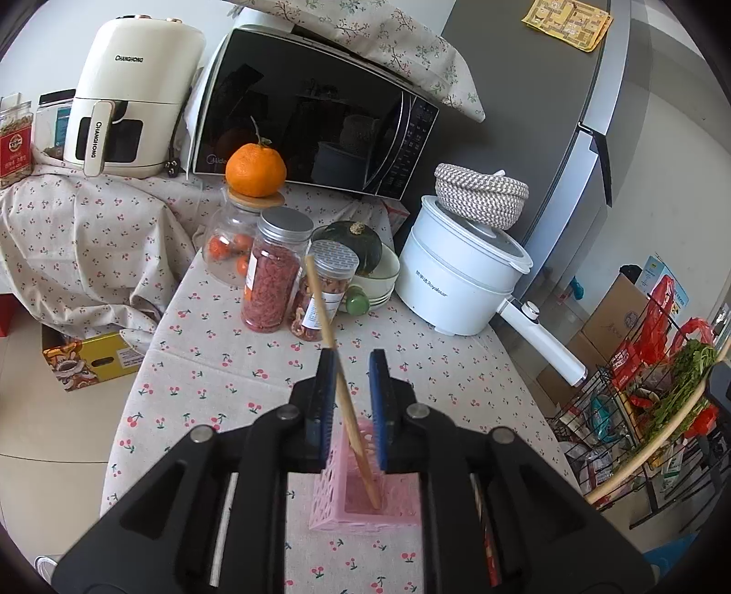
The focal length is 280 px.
1. Give me the depth of the white electric pot at pixel (457,279). Tell me briefly.
Close to 411 millimeters.
2. depth from camera for the fridge at pixel (548,114)
Tell me briefly.
Close to 444 millimeters.
3. Compute the depth of the microwave at pixel (311,114) in camera coordinates. Answer in a sentence.
The camera is 402 millimeters from the microwave at pixel (311,114).
4. Work out how far the cherry-print tablecloth at pixel (219,366) is from the camera's viewpoint. Tell me briefly.
Close to 273 millimeters.
5. From where the camera sits, does point (557,382) lie nearer than the pink perforated holder at pixel (329,514)?
Nope
